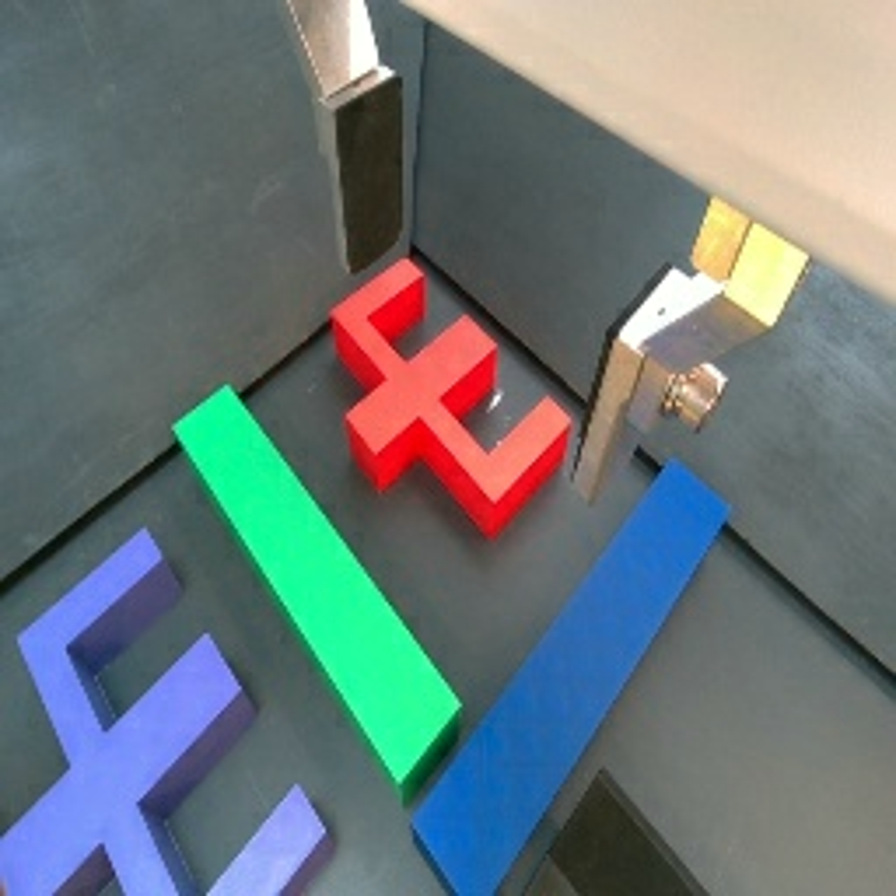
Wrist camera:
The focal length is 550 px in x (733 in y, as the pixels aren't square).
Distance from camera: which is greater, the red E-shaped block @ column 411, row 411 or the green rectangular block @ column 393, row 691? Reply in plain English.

The red E-shaped block, I'd say.

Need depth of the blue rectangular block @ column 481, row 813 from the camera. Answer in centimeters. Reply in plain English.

It's 22.1 centimetres away.

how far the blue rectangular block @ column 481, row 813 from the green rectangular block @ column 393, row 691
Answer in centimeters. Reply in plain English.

5.3 centimetres

